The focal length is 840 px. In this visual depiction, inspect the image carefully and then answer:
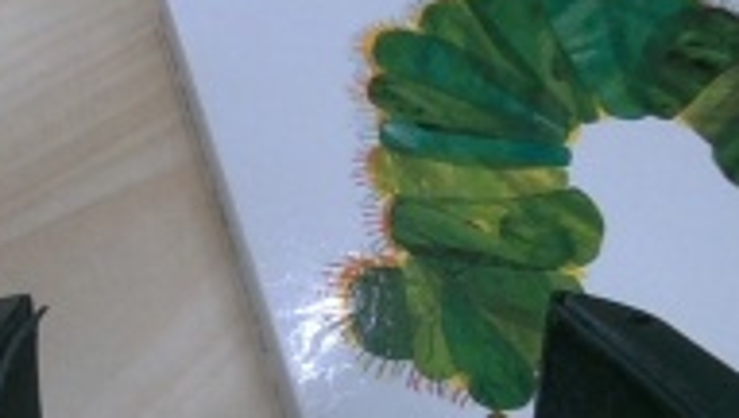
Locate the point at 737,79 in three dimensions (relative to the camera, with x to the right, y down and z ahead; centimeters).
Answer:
(8.0, -2.8, 20.9)

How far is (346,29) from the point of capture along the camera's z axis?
7.65 inches

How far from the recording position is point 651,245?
17.6 cm

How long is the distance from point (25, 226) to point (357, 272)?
66mm

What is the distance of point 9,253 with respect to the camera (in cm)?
15.5

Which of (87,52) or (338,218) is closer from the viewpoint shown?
(338,218)

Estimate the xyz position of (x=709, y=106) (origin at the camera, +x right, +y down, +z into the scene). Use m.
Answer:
(0.072, -0.021, 0.202)

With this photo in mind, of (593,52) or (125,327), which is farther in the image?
(593,52)

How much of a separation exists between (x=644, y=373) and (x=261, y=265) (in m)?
0.083

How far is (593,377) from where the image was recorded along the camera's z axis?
0.093m

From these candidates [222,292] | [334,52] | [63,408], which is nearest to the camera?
[63,408]

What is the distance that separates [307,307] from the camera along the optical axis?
15.2 cm

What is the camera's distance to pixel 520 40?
203 millimetres

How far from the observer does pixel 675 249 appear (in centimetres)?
17.6

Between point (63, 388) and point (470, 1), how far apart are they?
12.9 cm

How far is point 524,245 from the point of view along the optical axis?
169mm

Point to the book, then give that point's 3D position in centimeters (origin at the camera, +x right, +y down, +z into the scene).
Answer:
[586, 199], at (4.2, -0.1, 17.9)

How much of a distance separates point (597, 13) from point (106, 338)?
13.7 cm
